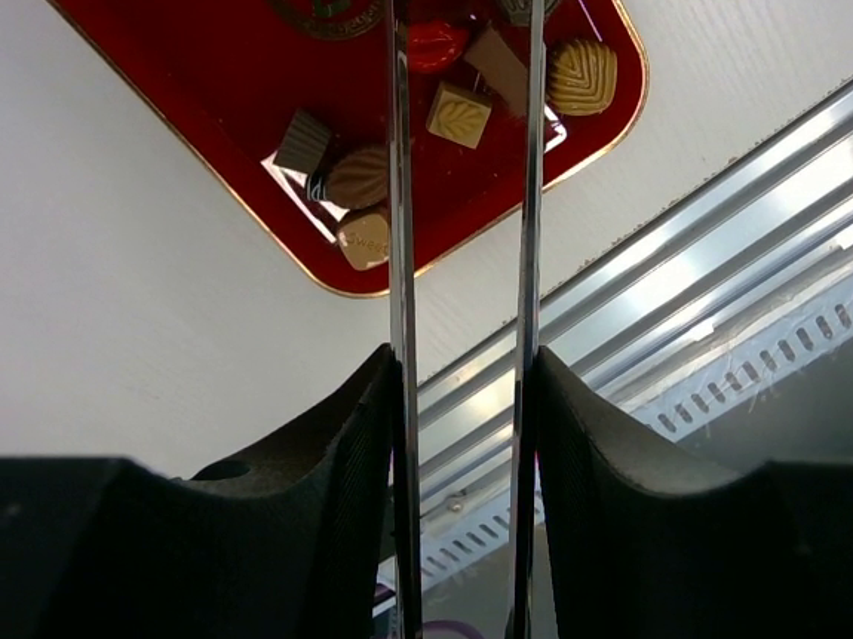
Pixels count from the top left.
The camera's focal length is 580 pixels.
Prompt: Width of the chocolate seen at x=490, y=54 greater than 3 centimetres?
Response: No

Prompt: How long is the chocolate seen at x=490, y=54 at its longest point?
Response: Roughly 2.9 centimetres at its longest.

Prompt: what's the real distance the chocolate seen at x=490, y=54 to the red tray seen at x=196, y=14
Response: About 11.4 centimetres, straight-line.

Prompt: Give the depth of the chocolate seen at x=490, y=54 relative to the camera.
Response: I'd say 21.6 centimetres.

